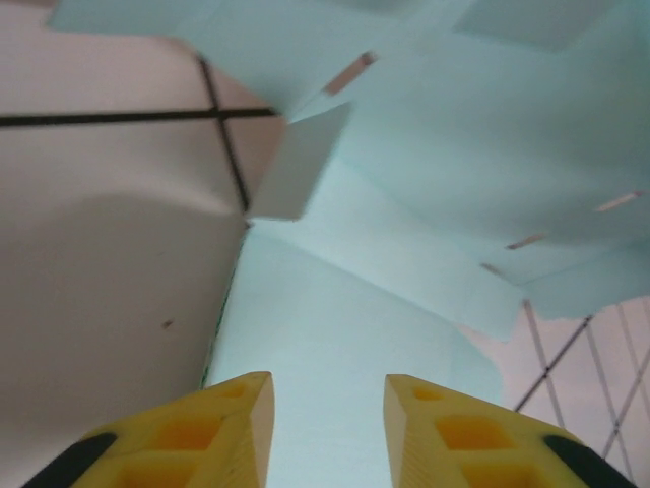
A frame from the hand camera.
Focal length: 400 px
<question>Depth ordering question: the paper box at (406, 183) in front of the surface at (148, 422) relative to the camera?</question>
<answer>no</answer>
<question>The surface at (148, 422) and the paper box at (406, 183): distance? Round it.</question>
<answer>about 16 cm</answer>
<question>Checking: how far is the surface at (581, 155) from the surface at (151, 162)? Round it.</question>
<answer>about 17 cm</answer>
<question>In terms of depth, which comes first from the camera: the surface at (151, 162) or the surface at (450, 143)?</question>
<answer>the surface at (151, 162)</answer>
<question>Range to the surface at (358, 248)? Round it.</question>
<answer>about 19 cm</answer>
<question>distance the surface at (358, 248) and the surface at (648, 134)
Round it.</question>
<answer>about 12 cm</answer>
